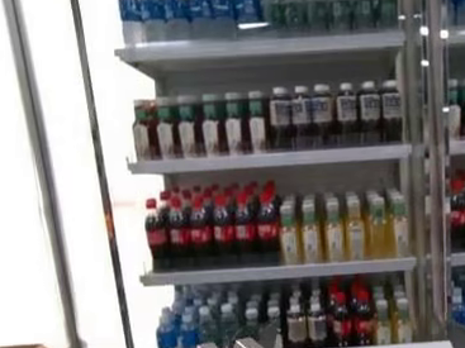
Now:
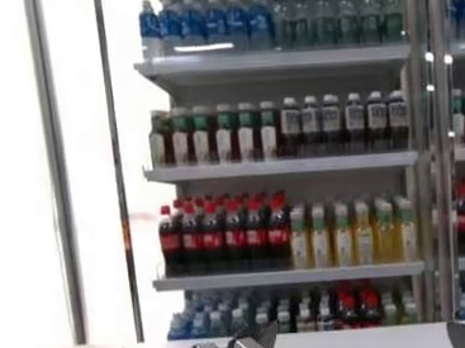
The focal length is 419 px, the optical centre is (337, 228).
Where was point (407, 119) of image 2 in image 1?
[401, 110]
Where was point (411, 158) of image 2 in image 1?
[404, 151]
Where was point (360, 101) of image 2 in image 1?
[352, 91]
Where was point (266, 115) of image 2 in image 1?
[255, 106]
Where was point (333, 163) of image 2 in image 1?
[324, 157]
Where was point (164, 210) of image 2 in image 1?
[149, 204]
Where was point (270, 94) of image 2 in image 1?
[259, 83]
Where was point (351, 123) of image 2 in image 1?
[343, 114]
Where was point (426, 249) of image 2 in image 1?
[419, 244]
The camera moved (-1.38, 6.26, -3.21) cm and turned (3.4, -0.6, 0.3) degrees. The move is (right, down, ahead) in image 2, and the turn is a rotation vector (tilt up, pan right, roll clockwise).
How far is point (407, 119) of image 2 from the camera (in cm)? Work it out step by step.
Same point in image 1: (401, 110)
Lens distortion: small
With the camera's turn undone = (401, 110) rotated by (-3.4, 0.6, -0.3) degrees = (404, 136)
Disparity in y = 136 − 119 = 17 px
Pixels from centre = 136 − 228 = -92 px
Depth = (focal length × move down − pixels from centre × move ahead) ÷ disparity = (419 × 6.26 − (-92) × (-3.21)) ÷ 17 = (2622.94 − 295.32) ÷ 17 = 2327.62 ÷ 17 = 136.9 cm
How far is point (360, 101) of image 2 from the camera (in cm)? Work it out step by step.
Same point in image 1: (352, 91)
Lens distortion: small
With the camera's turn undone = (352, 91) rotated by (-3.4, 0.6, -0.3) degrees = (355, 118)
Disparity in y = 118 − 101 = 17 px
Pixels from centre = 118 − 228 = -110 px
Depth = (focal length × move down − pixels from centre × move ahead) ÷ disparity = (419 × 6.26 − (-110) × (-3.21)) ÷ 17 = (2622.94 − 353.1) ÷ 17 = 2269.84 ÷ 17 = 133.5 cm
